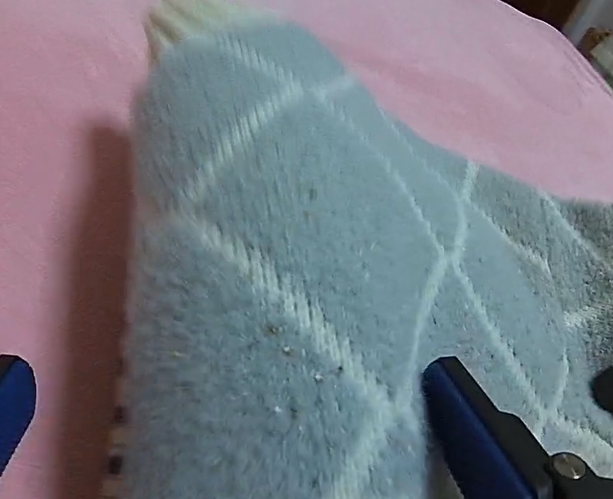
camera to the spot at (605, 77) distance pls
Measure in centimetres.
~165.5 centimeters.
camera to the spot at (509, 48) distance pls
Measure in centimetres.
~86.9 centimeters.
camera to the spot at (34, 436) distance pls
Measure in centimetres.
~14.9 centimeters.
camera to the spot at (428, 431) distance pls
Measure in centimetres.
~10.0 centimeters.
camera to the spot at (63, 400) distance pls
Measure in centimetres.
~16.3 centimeters.
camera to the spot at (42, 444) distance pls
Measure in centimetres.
~14.9 centimeters.
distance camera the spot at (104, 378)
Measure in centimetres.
~17.7 centimeters.
